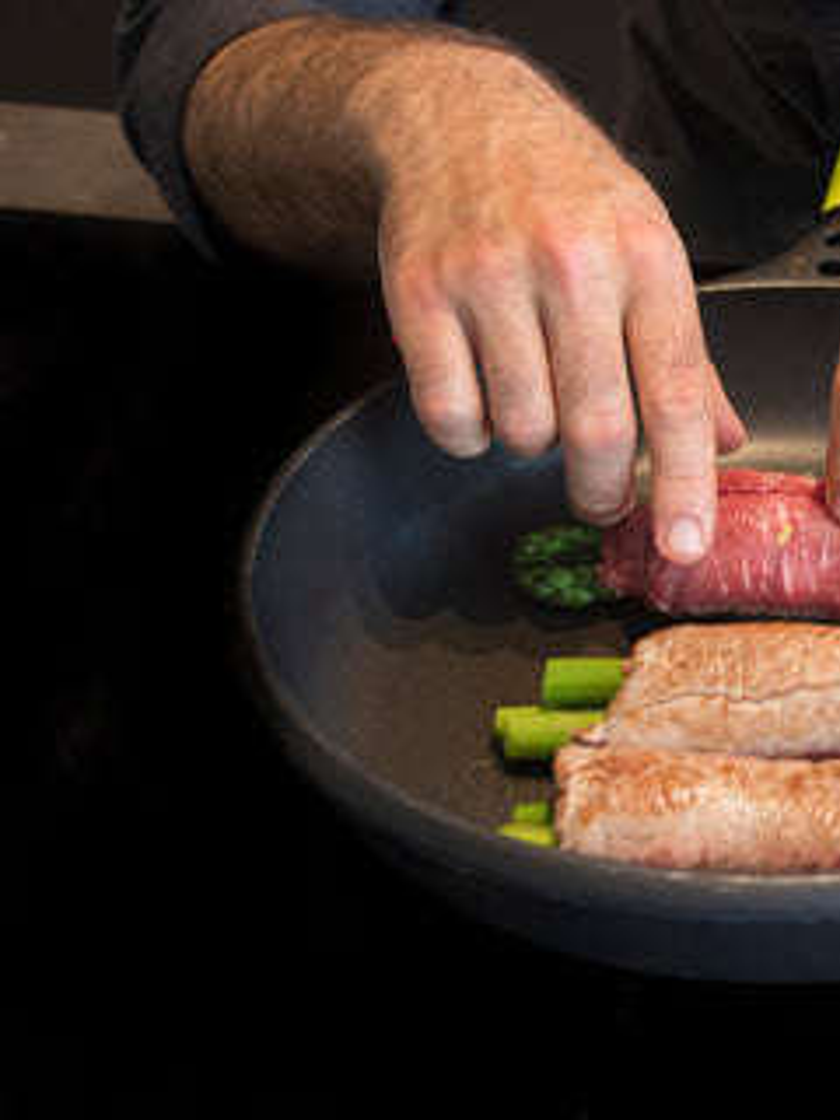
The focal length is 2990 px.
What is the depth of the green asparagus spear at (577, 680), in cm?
83.8
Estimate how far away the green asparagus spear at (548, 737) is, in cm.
82.1
